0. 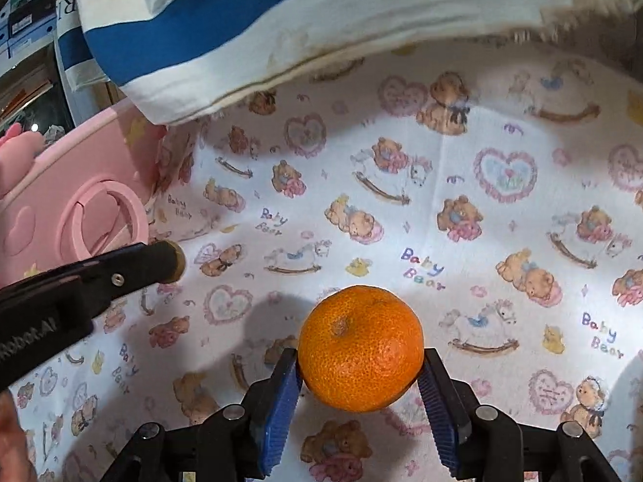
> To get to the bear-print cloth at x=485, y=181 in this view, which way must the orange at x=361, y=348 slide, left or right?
Right
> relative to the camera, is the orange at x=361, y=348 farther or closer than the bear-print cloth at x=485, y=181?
Closer
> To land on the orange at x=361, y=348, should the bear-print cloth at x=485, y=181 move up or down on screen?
Down
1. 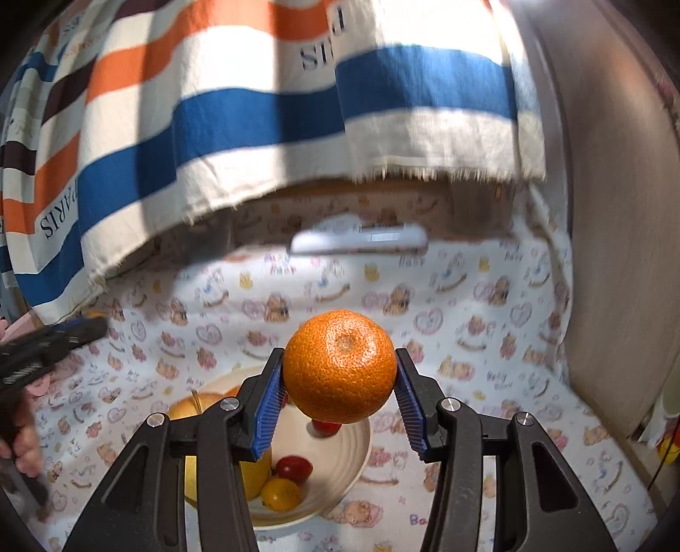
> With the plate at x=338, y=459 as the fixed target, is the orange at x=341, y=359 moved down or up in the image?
Down
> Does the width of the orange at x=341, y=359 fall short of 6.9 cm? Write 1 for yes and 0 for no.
1
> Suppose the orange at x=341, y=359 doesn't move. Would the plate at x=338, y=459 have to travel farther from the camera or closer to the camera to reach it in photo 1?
Closer
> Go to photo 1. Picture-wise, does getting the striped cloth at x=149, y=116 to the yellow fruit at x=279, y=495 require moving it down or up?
Down
